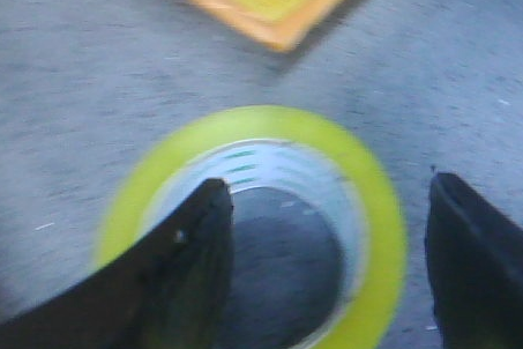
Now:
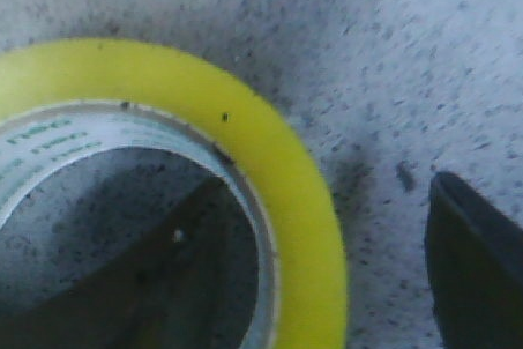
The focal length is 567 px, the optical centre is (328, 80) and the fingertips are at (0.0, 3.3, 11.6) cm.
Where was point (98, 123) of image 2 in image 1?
[266, 156]
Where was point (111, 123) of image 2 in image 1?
[275, 157]
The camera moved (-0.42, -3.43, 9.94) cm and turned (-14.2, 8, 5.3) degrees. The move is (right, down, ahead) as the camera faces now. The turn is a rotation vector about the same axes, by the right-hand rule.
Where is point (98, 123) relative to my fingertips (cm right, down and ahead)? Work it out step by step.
Match in image 1: (266, 156)
Lens distortion: small
Corrected for the turn = (266, 156) rotated by (14.2, -8, -5.3) degrees = (185, 24)
Parallax in y = 24 − 123 = -99 px
Pixels from centre = 24 − 80 = -56 px
Depth = (focal length × move down − pixels from centre × move ahead) / parallax = (567 × (-3.43) − (-56) × 9.94) / (-99) = (-1944.81 − (-556.64)) / (-99) = -1388.17 / (-99) = 14.0 cm
Right of the camera = (x − centre x) × depth / focal length = (98 − 328) × 14.0 / 567 = -5.7 cm
Down from the camera = (y − centre y) × depth / focal length = (123 − 80) × 14.0 / 567 = 1.1 cm
Offset = (right, down, depth) − fingertips = (-5.7, 1.1, 14.0) − (0.0, 3.3, 11.6) = (-5.7, -2.2, 2.4) cm
Would closing now pinch that exact spot? no
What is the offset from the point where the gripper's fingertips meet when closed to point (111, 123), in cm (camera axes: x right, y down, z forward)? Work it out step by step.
Match in image 1: (275, 157)
Lens distortion: small
Corrected for the turn = (275, 157) rotated by (14.2, -8, -5.3) degrees = (195, 24)
Parallax in y = 24 − 123 = -99 px
Pixels from centre = 24 − 80 = -56 px
Depth = (focal length × move down − pixels from centre × move ahead) / parallax = (567 × (-3.43) − (-56) × 9.94) / (-99) = (-1944.81 − (-556.64)) / (-99) = -1388.17 / (-99) = 14.0 cm
Right of the camera = (x − centre x) × depth / focal length = (111 − 328) × 14.0 / 567 = -5.4 cm
Down from the camera = (y − centre y) × depth / focal length = (123 − 80) × 14.0 / 567 = 1.1 cm
Offset = (right, down, depth) − fingertips = (-5.4, 1.1, 14.0) − (0.0, 3.3, 11.6) = (-5.4, -2.2, 2.4) cm
Would closing now pinch that exact spot? no
